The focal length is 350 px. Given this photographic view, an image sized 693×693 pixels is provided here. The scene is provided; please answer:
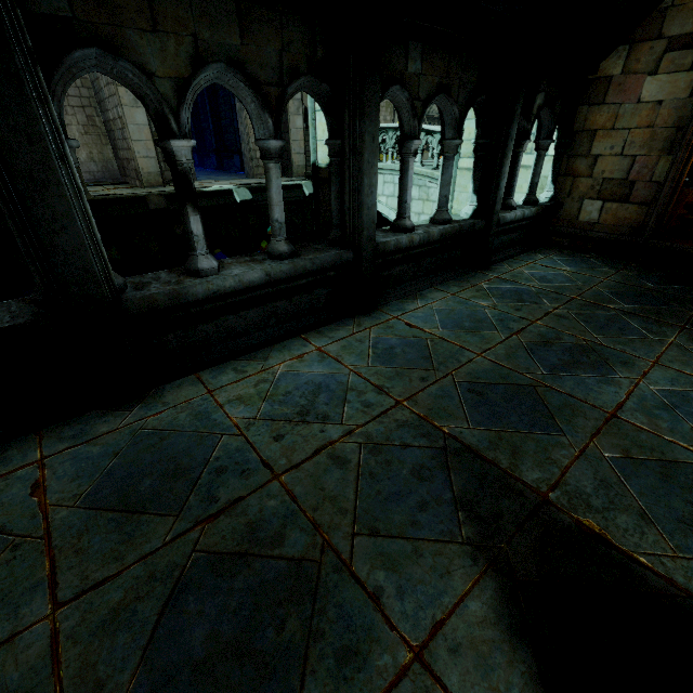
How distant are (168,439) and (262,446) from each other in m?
0.83

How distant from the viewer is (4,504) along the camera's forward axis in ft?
8.02

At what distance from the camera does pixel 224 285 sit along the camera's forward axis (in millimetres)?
3658

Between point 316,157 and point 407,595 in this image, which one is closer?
point 407,595

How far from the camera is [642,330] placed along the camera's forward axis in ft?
15.1

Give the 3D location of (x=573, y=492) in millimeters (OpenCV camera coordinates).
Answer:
(1632, 1047, 2492)

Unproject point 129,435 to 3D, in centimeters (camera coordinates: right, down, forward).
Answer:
(-189, 78, 301)

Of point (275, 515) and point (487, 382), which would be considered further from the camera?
point (487, 382)

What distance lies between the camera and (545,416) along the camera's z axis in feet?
10.4

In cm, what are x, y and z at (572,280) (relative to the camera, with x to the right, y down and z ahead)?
(410, -119, 629)

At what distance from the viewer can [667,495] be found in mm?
2463

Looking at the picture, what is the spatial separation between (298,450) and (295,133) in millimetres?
17042

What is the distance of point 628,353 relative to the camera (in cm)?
412

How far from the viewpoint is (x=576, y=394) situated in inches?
136

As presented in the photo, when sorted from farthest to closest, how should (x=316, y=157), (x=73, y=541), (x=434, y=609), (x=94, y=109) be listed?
1. (x=94, y=109)
2. (x=316, y=157)
3. (x=73, y=541)
4. (x=434, y=609)

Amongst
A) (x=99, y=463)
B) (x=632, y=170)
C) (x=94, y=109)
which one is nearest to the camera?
(x=99, y=463)

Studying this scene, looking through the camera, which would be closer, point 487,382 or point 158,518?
point 158,518

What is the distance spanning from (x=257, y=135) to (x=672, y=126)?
7.93 metres

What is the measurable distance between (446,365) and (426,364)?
23cm

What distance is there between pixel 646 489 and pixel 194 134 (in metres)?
28.8

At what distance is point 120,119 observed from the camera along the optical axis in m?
12.3

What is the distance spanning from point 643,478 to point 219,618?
3.03 m

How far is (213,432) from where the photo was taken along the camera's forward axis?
3.04m
